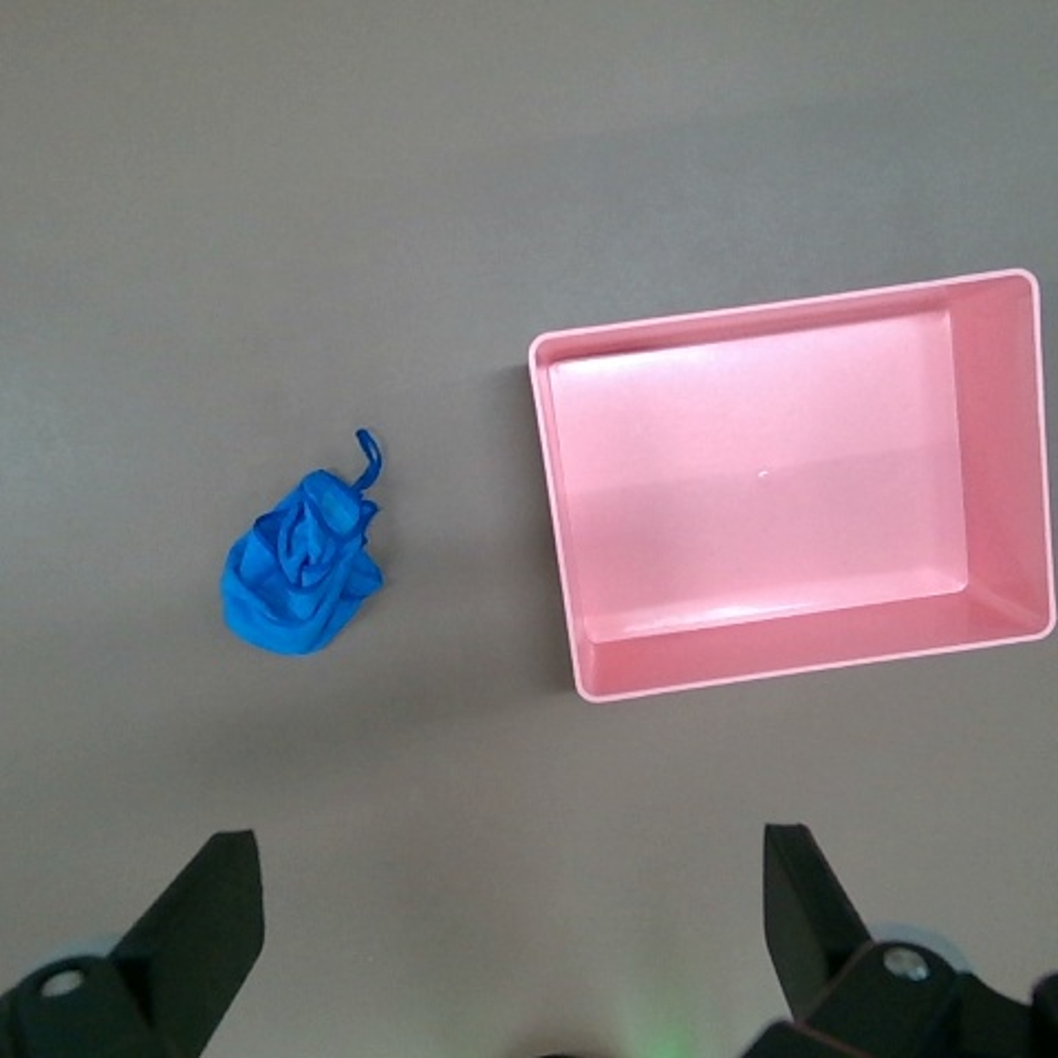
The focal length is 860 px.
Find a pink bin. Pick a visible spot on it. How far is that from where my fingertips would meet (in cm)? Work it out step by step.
Where the fingertips would meet: at (513, 843), depth ≈ 16.4 cm
Pink bin: at (585, 662), depth ≈ 60.5 cm
Ahead = object depth - fingertip depth = 60.5 - 16.4 = 44.1 cm
Right of the fingertips ≈ 2.2 cm
Down from the fingertips ≈ 3.2 cm
Total distance = √(ahead² + right² + down²) = √(44.1² + 2.2² + 3.2²) = 44.3 cm
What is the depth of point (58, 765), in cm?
67.4
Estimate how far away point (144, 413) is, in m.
0.630
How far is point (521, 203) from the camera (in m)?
0.607
